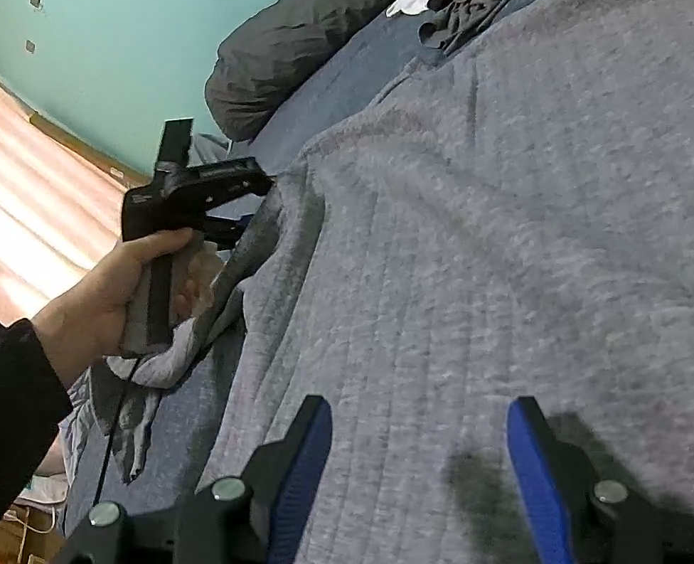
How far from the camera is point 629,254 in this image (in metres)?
0.108

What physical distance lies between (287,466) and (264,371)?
19.1 centimetres

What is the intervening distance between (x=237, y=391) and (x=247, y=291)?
0.252 feet

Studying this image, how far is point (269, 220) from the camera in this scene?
0.378 metres

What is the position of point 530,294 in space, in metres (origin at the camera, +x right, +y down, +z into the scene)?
(0.061, 0.004, 0.136)

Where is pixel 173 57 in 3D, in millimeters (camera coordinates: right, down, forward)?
(-666, -811, 1371)

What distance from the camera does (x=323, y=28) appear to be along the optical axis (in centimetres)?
82.6

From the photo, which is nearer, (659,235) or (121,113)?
(659,235)

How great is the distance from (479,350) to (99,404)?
50.7 centimetres

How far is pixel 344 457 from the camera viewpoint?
18.0 cm

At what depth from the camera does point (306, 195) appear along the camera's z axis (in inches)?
14.36

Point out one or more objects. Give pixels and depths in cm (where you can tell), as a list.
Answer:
- grey knit sweater (633,162): 13.3 cm
- loose sleeve (163,355)
- dark grey duvet roll (306,20): 83.4 cm

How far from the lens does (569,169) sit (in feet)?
0.527

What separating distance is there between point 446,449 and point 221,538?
0.314 ft

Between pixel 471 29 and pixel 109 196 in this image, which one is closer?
pixel 471 29

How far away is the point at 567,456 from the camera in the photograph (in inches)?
3.17

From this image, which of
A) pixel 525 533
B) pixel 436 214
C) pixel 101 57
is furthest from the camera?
pixel 101 57

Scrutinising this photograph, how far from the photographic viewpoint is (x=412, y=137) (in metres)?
0.291
